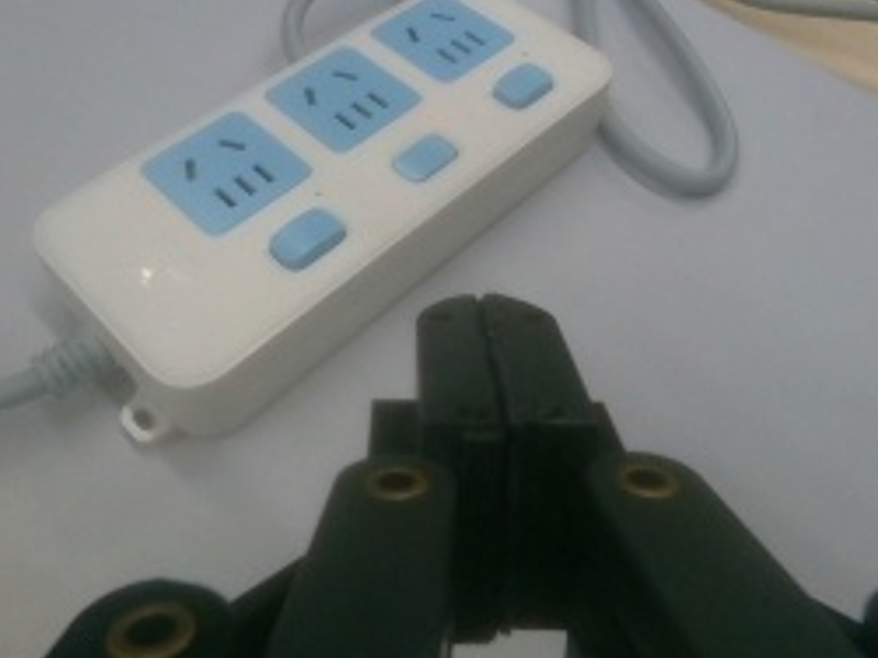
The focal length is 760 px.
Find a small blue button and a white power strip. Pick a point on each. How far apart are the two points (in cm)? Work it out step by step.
Small blue button: at (313, 232), depth: about 19.0 cm
White power strip: at (246, 243), depth: about 18.9 cm
Gap across the image: about 1.7 cm
Depth gap = 19.0 - 18.9 = 0.1 cm
Total distance = sqrt(gap across the image^2 + depth gap^2) = sqrt(1.7^2 + 0.1^2) = 1.7 cm
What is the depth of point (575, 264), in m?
0.228
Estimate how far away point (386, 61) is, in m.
0.229
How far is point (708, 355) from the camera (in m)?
0.213
